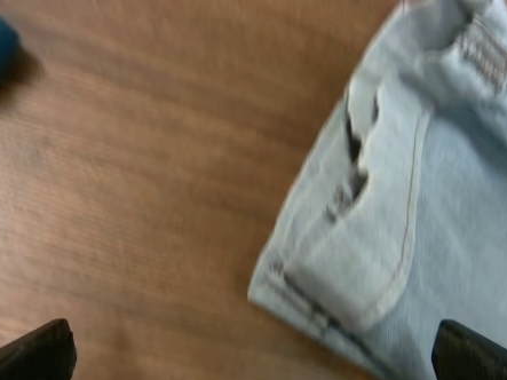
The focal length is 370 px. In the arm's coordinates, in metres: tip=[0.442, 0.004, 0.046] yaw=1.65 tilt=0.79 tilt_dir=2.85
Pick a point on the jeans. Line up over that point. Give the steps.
Jeans: pixel (451, 218)
Going straight down, the gripper lands at: (205, 328)
Error right in the image: about 0.129 m
Error up in the image: about 0.055 m
Image right, in the arm's axes = (cos(yaw), sin(yaw)) = (cos(1.65), sin(1.65)) = (-0.079, 0.997)
Image up, in the arm's axes = (-sin(yaw), cos(yaw)) = (-0.997, -0.079)
Move = error right * image right + error up * image up = 0.129 * (-0.079, 0.997) + 0.055 * (-0.997, -0.079) = (-0.065, 0.124) m
Target = tip + move = (0.442, 0.004) + (-0.065, 0.124) = (0.377, 0.128) m
Distance to move = sqrt((-0.065)^2 + 0.124^2) = 0.140 m
Already lined up (within 0.02 m)? 0.140 >= 0.02, so no
